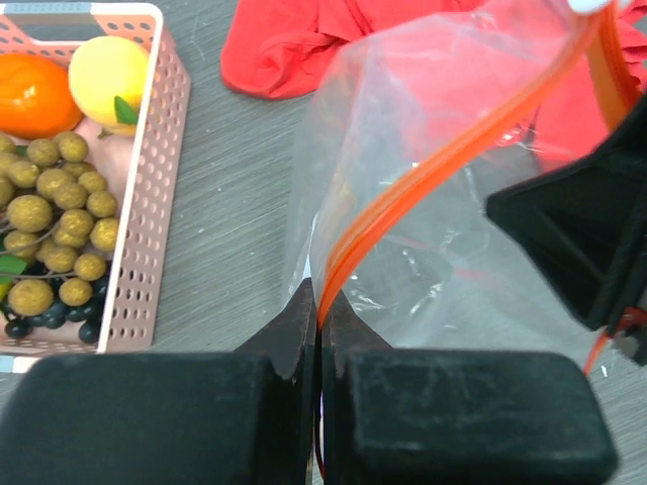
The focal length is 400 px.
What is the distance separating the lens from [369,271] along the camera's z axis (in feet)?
1.138

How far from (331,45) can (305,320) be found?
1.140 feet

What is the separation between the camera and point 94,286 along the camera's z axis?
1.035ft

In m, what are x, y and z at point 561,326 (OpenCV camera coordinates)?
(0.196, 0.068, 0.324)

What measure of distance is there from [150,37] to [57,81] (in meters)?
0.102

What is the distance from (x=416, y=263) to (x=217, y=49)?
295 millimetres

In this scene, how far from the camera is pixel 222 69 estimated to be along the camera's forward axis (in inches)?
15.06

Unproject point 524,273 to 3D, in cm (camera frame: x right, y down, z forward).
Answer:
(17.0, 2.5, 33.6)

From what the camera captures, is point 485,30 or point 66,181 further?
point 485,30

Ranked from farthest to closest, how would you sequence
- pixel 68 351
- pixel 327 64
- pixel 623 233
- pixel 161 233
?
pixel 327 64, pixel 161 233, pixel 68 351, pixel 623 233

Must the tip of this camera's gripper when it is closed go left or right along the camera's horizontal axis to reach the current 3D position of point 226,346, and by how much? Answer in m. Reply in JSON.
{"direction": "left", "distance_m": 0.082}

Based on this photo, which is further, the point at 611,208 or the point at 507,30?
the point at 507,30

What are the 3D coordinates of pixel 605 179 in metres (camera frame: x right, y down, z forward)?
(0.095, -0.022, 0.132)

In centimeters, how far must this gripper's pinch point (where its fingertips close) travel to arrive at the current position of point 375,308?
20.0

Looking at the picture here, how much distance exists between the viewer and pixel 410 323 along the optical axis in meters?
0.335

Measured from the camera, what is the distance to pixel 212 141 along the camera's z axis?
0.385 meters

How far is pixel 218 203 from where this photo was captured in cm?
37.1

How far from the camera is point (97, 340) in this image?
326 mm

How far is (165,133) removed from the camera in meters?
0.343

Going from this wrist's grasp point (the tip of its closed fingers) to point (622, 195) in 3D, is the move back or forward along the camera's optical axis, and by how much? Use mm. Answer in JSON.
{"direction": "back", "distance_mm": 20}

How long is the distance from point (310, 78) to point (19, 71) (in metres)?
0.262

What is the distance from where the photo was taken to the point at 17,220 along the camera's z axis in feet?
0.936

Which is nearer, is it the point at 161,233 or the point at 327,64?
the point at 161,233

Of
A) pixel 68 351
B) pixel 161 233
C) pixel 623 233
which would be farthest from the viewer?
pixel 161 233

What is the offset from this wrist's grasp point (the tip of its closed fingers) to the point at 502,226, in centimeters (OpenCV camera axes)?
(8.8, -2.5, 4.0)

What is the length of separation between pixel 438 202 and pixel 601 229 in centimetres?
21.4

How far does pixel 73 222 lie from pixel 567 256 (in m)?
0.316
